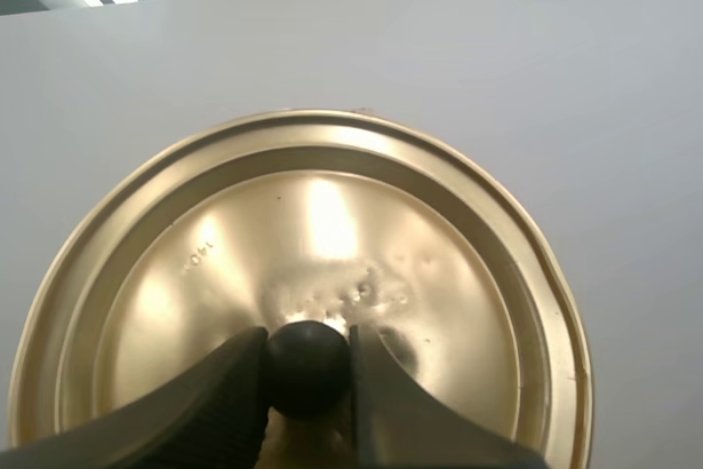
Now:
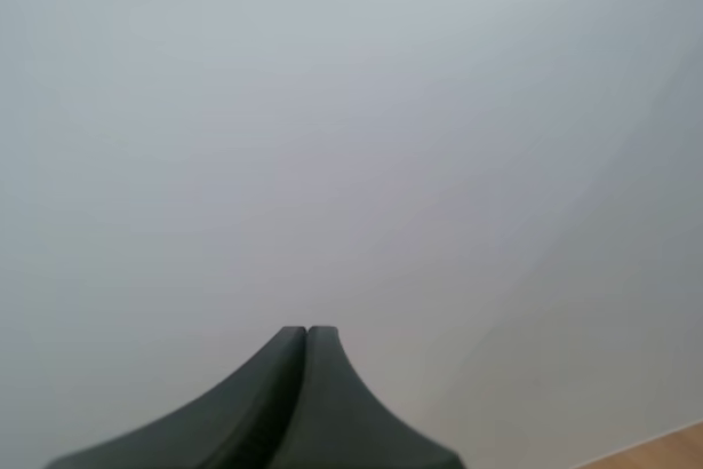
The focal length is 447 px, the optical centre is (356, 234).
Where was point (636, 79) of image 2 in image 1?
out of view
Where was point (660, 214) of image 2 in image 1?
out of view
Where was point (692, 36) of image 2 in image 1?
out of view
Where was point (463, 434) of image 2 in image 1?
out of view
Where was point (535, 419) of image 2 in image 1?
out of view
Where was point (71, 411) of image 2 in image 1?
out of view
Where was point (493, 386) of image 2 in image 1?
out of view
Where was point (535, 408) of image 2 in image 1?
out of view
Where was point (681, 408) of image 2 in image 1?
out of view
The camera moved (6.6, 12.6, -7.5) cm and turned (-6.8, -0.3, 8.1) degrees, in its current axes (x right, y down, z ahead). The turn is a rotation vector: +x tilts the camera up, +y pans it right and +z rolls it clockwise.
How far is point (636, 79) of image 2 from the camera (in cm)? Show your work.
In image 1: out of view, so can't triangulate
Depth ≈ 49.5 cm
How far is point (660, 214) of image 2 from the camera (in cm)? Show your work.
In image 1: out of view, so can't triangulate
Depth ≈ 52.7 cm
